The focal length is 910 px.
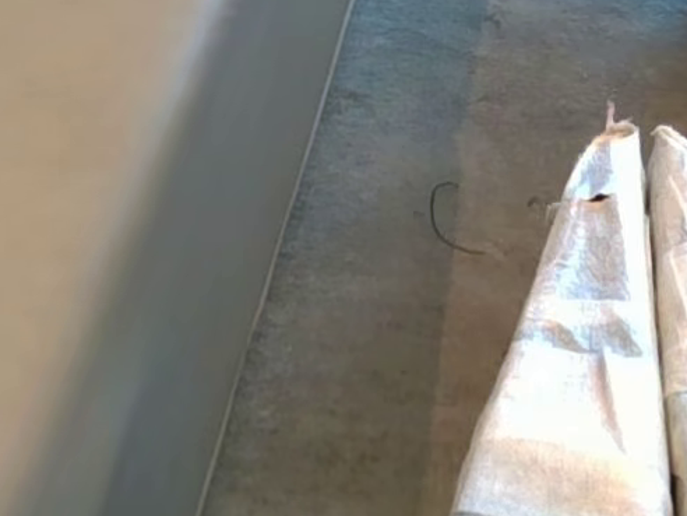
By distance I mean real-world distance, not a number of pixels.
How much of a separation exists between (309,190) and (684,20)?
1.764 feet

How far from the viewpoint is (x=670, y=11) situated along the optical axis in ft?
3.590

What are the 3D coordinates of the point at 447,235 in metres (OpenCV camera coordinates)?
(0.108, -0.023, 0.915)

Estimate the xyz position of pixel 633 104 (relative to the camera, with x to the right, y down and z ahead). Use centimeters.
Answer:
(33.5, -17.9, 99.9)

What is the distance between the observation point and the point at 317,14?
0.730m

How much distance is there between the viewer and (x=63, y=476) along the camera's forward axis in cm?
36.8

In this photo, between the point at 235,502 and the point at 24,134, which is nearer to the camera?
the point at 24,134

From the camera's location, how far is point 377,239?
36.10 inches

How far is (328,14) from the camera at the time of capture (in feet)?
2.576

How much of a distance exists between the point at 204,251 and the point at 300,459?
0.337m

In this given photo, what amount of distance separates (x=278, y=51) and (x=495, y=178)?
15.66 inches

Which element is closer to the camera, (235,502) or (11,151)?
(11,151)

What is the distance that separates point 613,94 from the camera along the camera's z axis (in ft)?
3.335

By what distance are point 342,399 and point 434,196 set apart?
0.244 metres

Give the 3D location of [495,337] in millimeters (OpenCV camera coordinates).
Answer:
(143, 75, 841)

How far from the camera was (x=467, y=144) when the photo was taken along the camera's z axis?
3.231 ft

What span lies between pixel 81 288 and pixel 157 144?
0.082 m

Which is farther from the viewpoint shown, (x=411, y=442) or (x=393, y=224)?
(x=393, y=224)

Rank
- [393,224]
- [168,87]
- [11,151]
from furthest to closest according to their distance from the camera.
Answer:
[393,224]
[168,87]
[11,151]

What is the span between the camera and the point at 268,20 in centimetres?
58.2

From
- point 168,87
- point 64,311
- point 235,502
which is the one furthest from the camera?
point 235,502

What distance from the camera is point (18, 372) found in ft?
1.187

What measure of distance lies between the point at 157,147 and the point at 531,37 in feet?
2.475
